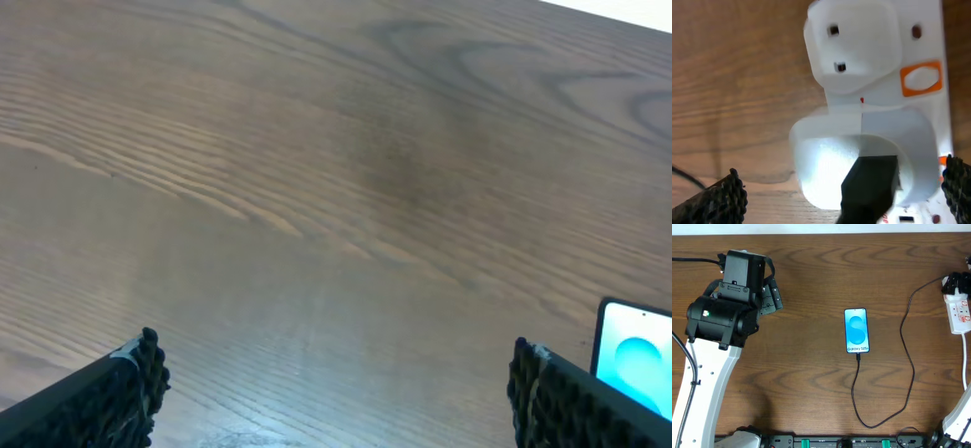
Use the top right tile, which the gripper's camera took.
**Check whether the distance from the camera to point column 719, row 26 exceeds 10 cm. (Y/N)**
Y.

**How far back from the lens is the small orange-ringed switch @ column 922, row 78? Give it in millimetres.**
It's about 97 mm away.

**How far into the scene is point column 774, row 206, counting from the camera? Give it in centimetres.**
That's 19.2 cm.

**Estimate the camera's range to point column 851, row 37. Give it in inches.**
Depth: 3.9 in.

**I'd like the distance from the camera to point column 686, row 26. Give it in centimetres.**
Roughly 16.7 cm.

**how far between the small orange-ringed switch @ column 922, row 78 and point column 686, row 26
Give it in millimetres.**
I get 180 mm.

